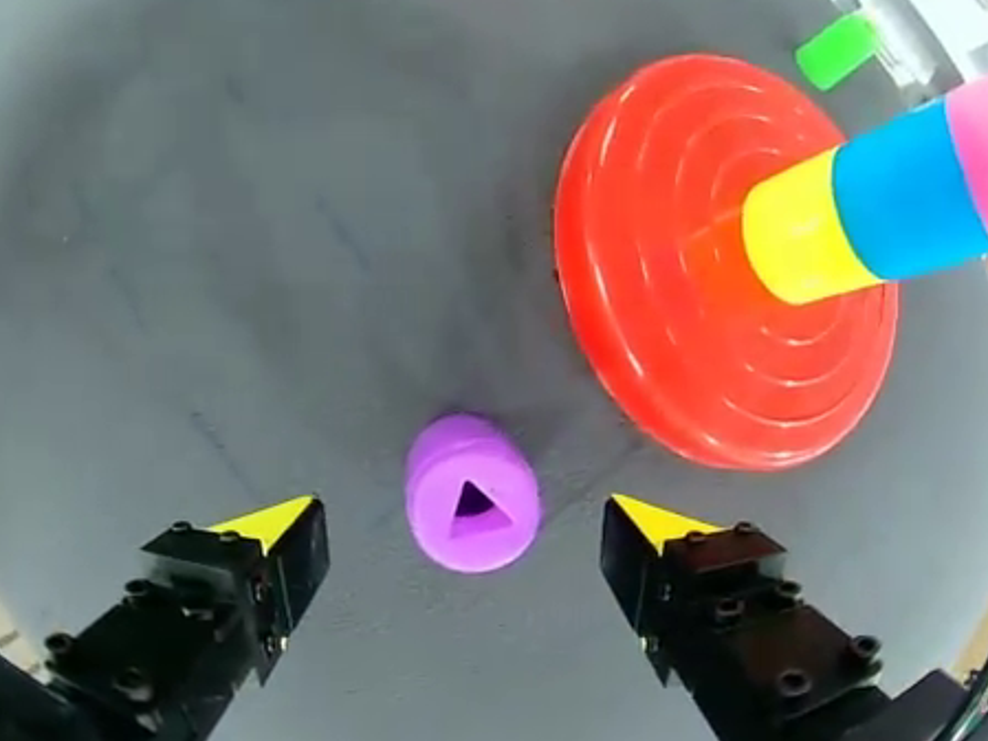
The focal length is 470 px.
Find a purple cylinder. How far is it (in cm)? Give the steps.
Position in the image: (469, 491)
Opposite edges: (405, 493), (538, 493)
Apparent size = 538 − 405 = 133 px
Actual size ≈ 3.0 cm
Distance = focal length × actual size ÷ apparent size = 470 × 3.0 ÷ 133 = 10.6 cm
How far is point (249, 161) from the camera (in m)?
0.151
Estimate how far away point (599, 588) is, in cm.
15.3
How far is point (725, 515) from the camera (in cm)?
15.9
